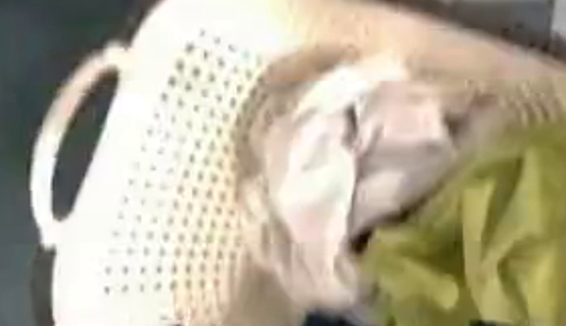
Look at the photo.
| the spot at pixel (251,223) or the spot at pixel (348,25) in front | spot at pixel (348,25) |
| depth of the cream laundry basket seen at (158,209) (meters) | 0.45 |
| viewer distance to the spot at pixel (314,116) (meters) | 0.41 |
| dist the cream laundry basket seen at (158,209) to the spot at pixel (279,144) (meters) | 0.10 |
| depth of the spot at pixel (98,296) (meters) | 0.43 |
| the spot at pixel (124,140) camera depth (meters) | 0.42 |
